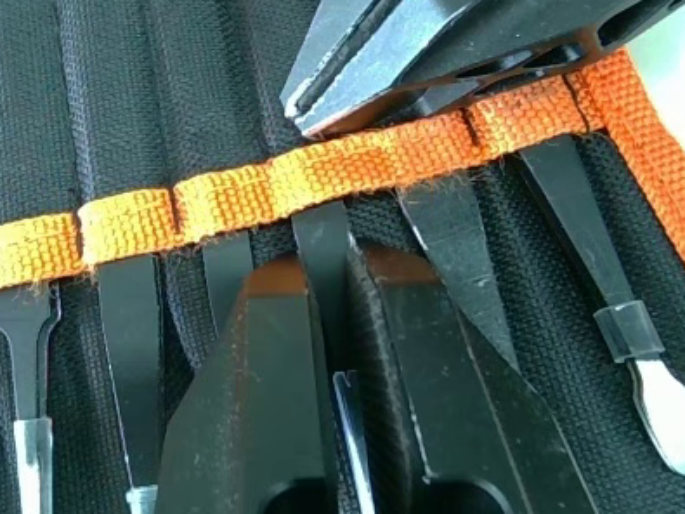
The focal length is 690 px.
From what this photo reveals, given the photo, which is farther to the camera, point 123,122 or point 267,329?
point 123,122

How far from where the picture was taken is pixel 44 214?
0.342ft

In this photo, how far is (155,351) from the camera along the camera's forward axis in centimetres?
10.0

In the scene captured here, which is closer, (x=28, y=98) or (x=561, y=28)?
(x=561, y=28)

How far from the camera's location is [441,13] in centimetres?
8.1

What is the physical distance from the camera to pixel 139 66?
111 mm

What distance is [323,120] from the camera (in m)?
0.10

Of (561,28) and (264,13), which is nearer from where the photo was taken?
(561,28)

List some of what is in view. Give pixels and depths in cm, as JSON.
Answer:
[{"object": "tweezers", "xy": [32, 454], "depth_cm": 9.6}]

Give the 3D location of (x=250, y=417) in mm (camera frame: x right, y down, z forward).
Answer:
(-9, 15, 63)

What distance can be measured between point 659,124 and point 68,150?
0.303 feet

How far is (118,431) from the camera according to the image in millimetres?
99

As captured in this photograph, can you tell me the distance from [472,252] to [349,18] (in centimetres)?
4.0

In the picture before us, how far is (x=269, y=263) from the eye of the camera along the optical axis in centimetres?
9.5

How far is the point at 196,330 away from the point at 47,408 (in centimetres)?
2.6

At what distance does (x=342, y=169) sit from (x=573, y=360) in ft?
0.14

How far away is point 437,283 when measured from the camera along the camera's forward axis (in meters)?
0.08

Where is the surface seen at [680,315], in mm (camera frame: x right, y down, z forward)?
(48, 8, 103)
